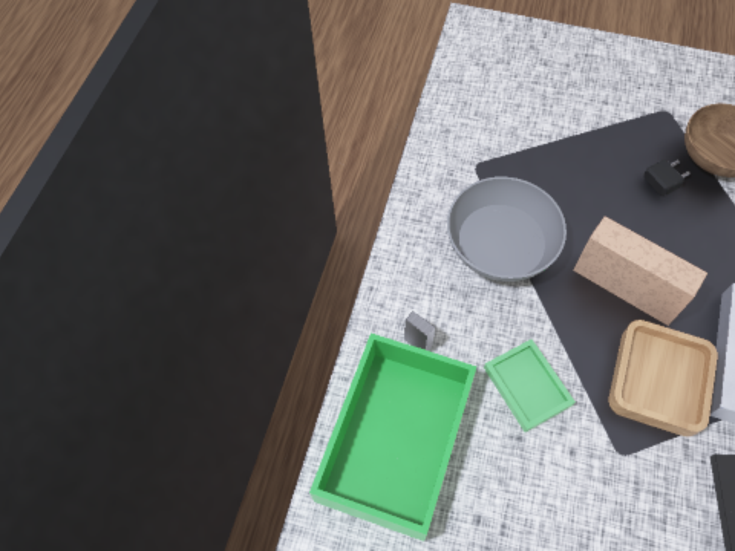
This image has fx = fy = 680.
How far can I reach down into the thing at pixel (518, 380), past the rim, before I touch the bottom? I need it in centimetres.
0.8
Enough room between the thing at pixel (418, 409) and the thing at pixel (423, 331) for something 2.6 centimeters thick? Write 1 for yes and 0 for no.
0
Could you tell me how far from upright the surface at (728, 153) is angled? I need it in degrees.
90
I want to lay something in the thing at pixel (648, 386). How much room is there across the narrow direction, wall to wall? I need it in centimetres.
7.9
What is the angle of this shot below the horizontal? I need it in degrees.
62
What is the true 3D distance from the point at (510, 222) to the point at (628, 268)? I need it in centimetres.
14.6
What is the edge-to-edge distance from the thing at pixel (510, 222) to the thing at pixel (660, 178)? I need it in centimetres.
14.0
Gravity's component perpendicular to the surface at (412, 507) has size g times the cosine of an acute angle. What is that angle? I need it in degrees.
0
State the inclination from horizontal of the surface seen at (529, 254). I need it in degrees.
0
